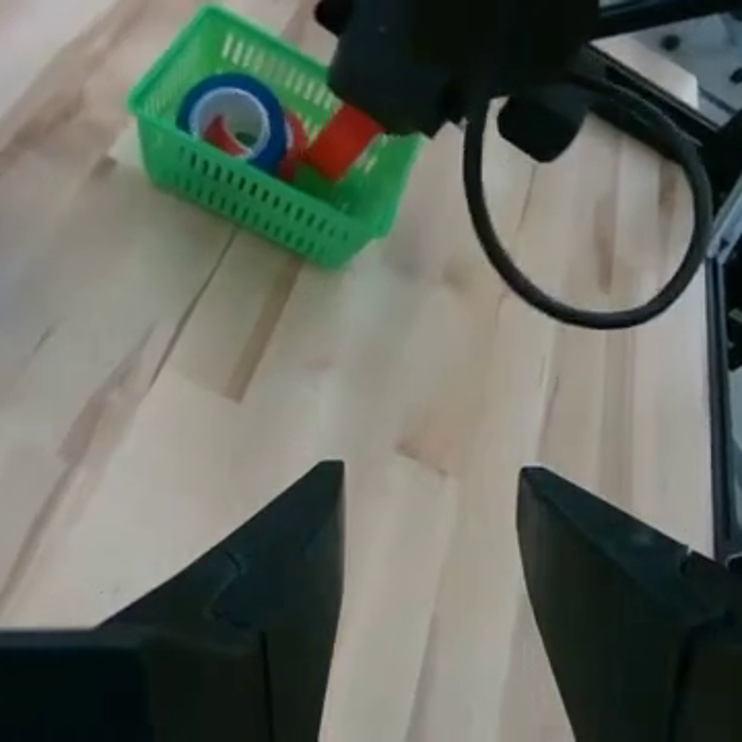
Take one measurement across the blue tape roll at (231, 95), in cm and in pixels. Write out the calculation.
Actual span ≈ 6.4 cm
Edges: (190, 90), (288, 139)
Span in the image = sqrt((288 - 190)^2 + (139 - 90)^2) = 110 px
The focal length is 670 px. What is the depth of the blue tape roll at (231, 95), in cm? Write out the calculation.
Distance from the camera = focal length * actual span / span in the image = 670 * 6.4 / 110 = 39.0 cm
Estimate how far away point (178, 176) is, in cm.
40.6
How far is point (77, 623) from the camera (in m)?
0.307
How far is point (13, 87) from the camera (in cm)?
41.9
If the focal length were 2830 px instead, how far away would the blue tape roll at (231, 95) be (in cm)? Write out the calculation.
Distance from the camera = focal length * actual span / span in the image = 2830 * 6.4 / 110 = 164.7 cm
